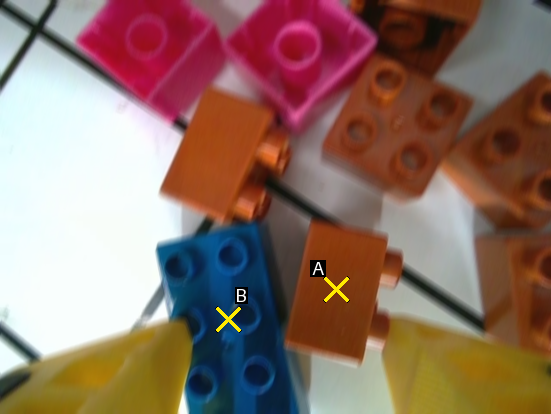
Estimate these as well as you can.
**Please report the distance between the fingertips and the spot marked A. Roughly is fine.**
2 cm

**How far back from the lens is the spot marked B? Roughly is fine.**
10 cm

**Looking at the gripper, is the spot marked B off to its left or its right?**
left

